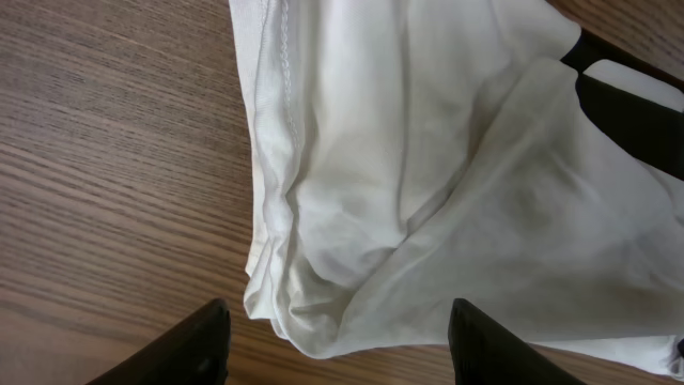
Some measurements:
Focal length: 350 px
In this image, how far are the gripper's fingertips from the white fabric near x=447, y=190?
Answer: About 84 mm
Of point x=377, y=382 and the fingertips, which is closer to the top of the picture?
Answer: The fingertips
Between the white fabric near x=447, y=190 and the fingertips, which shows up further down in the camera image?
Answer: The fingertips
